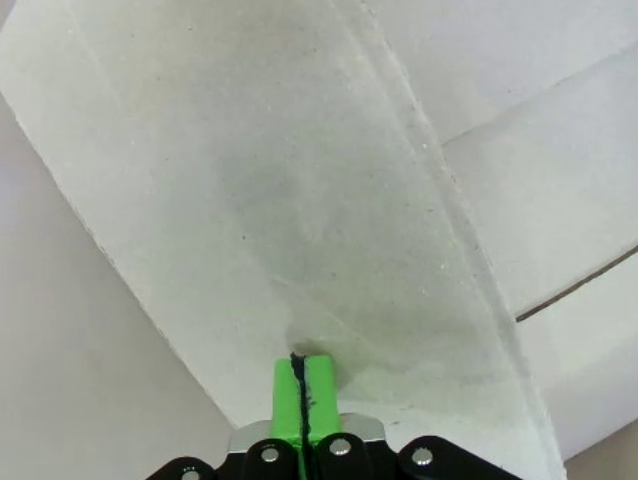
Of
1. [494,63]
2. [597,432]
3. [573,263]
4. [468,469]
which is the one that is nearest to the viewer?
[468,469]

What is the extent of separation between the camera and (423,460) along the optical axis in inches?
3.75

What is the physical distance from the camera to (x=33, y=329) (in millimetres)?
216

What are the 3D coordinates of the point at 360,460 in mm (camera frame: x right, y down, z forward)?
(9, 43, 95)

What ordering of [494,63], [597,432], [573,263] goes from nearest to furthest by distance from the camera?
[494,63] < [573,263] < [597,432]

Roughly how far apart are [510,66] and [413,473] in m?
0.160

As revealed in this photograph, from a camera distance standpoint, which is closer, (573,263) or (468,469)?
(468,469)

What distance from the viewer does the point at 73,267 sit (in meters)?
0.207

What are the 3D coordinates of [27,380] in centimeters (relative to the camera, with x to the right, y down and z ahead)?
(-14.6, 7.2, 22.6)

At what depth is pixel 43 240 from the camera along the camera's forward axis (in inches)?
7.92

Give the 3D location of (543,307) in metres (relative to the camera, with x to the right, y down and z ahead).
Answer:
(0.107, 0.032, 0.230)

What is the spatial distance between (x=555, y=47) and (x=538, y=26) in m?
0.012

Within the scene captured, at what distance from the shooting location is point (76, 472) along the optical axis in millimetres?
250

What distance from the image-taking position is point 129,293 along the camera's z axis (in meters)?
0.213

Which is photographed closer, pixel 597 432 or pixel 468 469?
pixel 468 469

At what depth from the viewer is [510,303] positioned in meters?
0.226

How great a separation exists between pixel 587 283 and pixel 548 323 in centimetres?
2.7

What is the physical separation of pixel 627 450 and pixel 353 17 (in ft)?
0.943

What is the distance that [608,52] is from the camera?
18.9 centimetres

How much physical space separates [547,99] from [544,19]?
0.108 feet

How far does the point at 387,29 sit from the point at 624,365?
216 millimetres

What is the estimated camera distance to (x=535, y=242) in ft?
0.712

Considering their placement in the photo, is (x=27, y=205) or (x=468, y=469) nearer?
(x=468, y=469)
